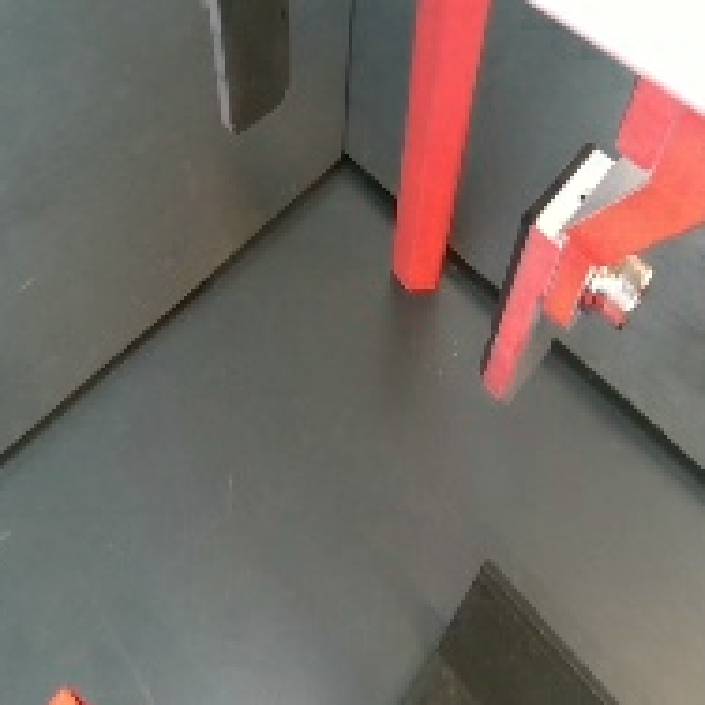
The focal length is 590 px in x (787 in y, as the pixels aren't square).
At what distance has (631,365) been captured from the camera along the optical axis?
319mm

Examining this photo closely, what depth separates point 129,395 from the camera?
1.070 ft

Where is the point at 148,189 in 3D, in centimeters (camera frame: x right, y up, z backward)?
(-11.8, 7.1, -33.3)

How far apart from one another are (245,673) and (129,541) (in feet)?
0.254

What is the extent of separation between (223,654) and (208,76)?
0.801 feet

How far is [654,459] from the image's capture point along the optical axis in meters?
0.318

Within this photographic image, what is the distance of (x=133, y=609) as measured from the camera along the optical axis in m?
0.276

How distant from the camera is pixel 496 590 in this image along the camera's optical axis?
250mm

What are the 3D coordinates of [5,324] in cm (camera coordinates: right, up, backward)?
(-18.1, 1.1, -29.7)

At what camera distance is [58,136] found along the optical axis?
12.02 inches

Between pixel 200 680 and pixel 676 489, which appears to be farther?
pixel 676 489

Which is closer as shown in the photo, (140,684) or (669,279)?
(140,684)

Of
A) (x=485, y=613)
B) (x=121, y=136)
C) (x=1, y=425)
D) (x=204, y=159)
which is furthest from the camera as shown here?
(x=204, y=159)

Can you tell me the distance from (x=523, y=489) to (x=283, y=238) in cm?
18.7

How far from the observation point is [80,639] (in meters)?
0.269

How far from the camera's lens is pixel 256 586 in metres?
0.283

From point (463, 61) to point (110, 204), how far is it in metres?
0.197

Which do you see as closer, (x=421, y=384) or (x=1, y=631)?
(x=1, y=631)

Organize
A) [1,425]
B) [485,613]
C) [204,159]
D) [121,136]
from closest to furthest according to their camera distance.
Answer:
[485,613] → [1,425] → [121,136] → [204,159]

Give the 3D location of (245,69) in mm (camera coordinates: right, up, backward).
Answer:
(-24, 48, -130)

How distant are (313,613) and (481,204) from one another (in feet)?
0.665

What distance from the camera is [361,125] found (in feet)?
1.302

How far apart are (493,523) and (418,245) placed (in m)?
0.122
